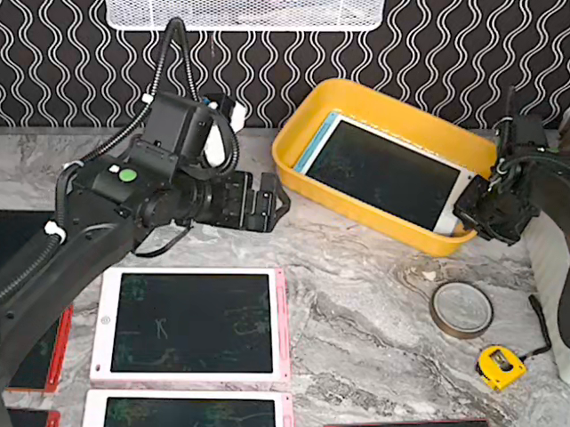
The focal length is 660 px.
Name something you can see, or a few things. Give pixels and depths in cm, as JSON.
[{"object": "yellow tape measure", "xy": [499, 366], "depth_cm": 91.8}]
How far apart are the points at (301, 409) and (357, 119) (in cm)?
56.1
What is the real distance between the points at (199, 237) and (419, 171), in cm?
41.3
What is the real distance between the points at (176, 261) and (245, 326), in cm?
16.5
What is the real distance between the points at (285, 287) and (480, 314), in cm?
29.3
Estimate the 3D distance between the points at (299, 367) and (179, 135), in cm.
45.4
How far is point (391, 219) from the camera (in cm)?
101.7
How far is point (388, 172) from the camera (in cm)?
118.1
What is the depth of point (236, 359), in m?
0.944
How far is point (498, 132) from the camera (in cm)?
91.7
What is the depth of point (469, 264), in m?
1.047
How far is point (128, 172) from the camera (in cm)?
60.2
